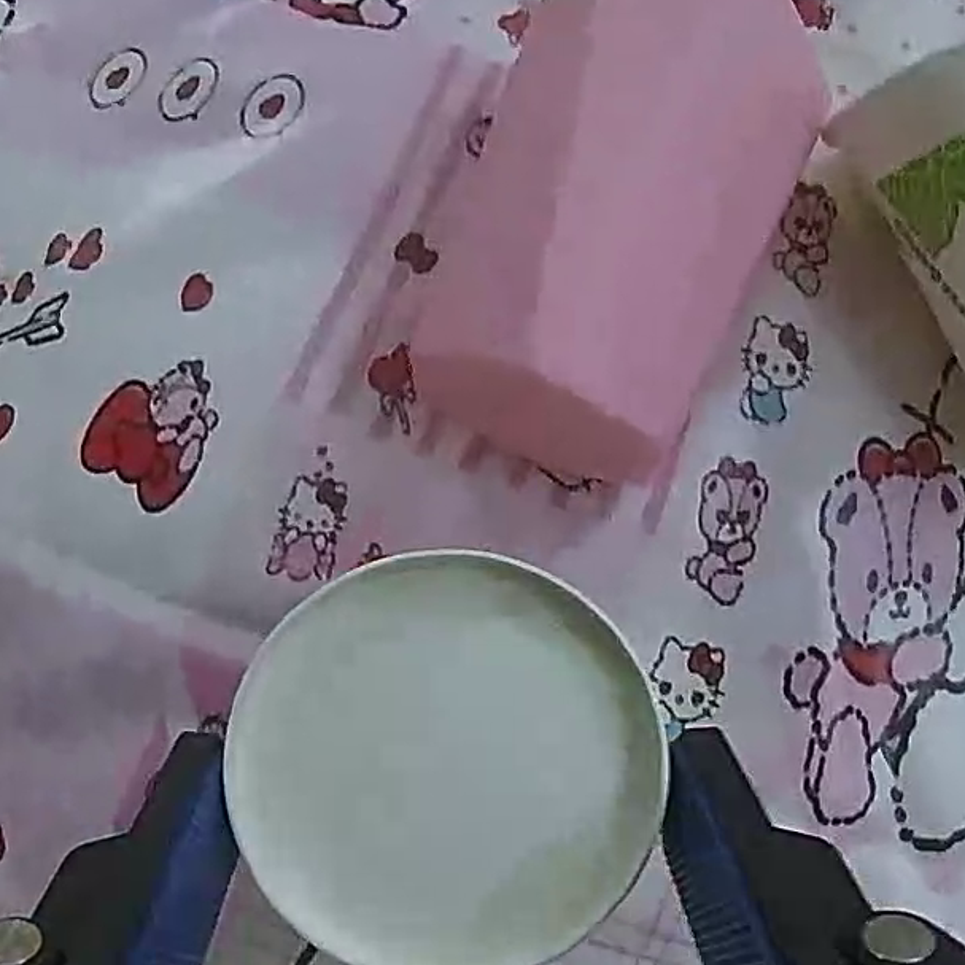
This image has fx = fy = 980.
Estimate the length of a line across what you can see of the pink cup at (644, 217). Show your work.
Real size ~ 5.4 cm
Endpoints: (486, 148), (754, 265)
Apparent size = sqrt((754 - 486)**2 + (265 - 148)**2) = 292 px
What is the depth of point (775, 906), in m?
0.084
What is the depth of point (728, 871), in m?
0.093
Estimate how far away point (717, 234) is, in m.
0.164
